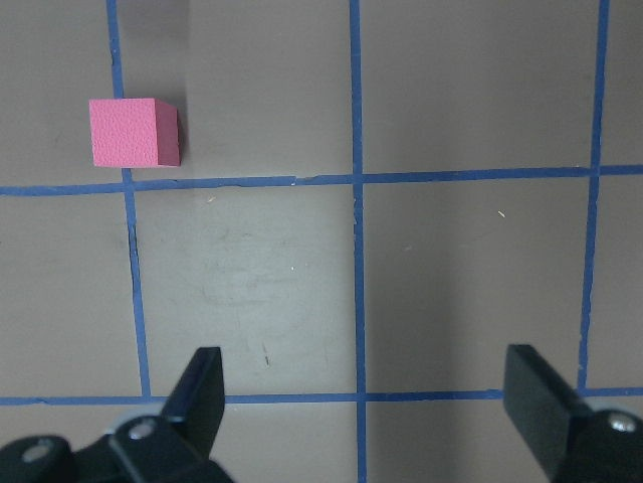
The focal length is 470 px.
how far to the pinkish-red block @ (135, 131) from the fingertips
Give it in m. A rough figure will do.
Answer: 0.35
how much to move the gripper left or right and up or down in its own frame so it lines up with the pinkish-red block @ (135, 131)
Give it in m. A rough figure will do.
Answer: left by 0.19 / up by 0.08
